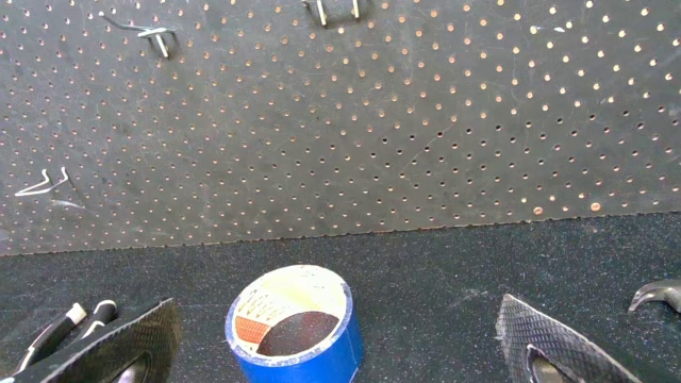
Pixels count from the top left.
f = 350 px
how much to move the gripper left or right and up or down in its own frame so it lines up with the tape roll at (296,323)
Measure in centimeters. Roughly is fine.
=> left by 4 cm; down by 16 cm
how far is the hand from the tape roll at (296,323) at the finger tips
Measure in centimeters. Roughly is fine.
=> 21 cm
